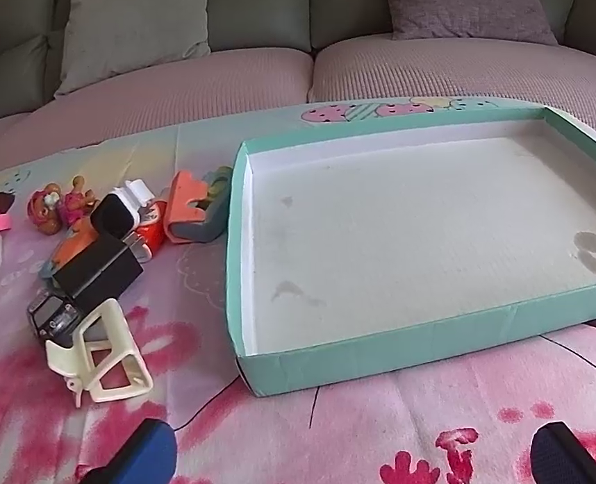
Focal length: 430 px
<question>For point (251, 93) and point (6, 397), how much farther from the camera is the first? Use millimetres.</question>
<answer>Point (251, 93) is farther by 416 millimetres.</answer>
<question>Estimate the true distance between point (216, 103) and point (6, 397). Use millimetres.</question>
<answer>500 millimetres or so.</answer>
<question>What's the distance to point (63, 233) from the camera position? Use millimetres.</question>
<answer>Roughly 355 millimetres from the viewpoint.</answer>
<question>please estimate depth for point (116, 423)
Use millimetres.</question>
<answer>About 184 millimetres from the camera.</answer>
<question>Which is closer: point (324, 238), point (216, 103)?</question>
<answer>Point (324, 238), I think.</answer>
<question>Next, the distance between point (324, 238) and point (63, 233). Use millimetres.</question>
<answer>Straight line: 248 millimetres.</answer>
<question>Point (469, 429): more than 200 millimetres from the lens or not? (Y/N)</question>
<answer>N</answer>
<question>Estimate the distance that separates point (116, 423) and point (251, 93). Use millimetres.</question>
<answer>It's about 536 millimetres.</answer>
